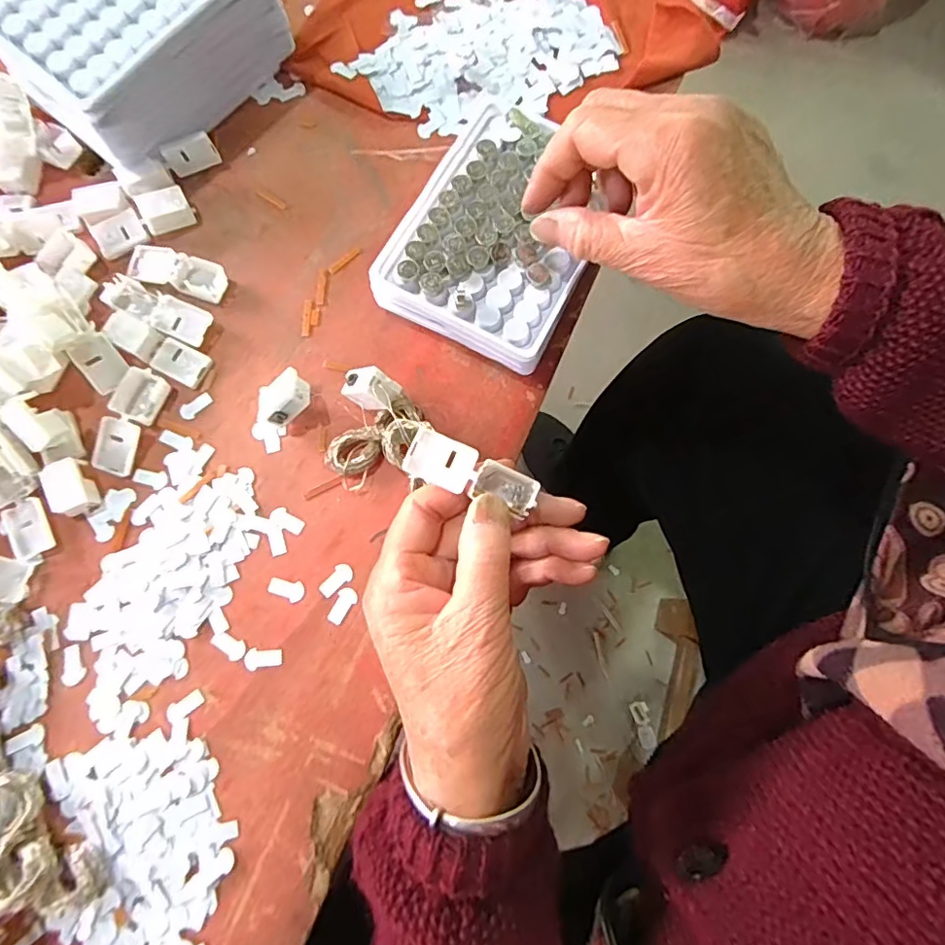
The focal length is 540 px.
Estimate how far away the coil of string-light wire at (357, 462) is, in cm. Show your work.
Edge pixels: (355, 429), (355, 490)
True size: about 3.1 cm
Apparent size = 490 - 429 = 61 px
Depth = focal length * true size / apparent size = 540 * 3.1 / 61 = 27.4 cm
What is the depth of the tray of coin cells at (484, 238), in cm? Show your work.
Edge pixels: (549, 120), (442, 336)
True size: about 13.1 cm
Apparent size = sqrt((549 - 442)^2 + (336 - 120)^2) = 241 px
Depth = focal length * true size / apparent size = 540 * 13.1 / 241 = 29.4 cm
